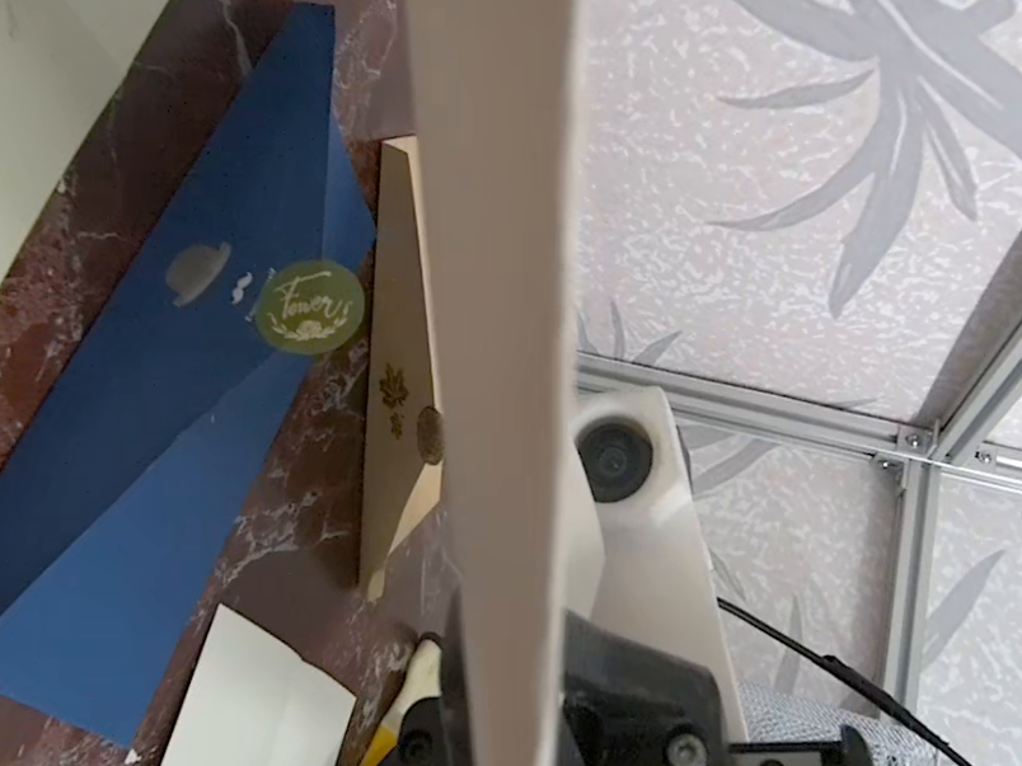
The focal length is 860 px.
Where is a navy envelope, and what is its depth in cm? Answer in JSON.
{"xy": [108, 464], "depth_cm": 21.5}
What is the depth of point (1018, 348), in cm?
64.9
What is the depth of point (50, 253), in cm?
21.9
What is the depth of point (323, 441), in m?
0.389
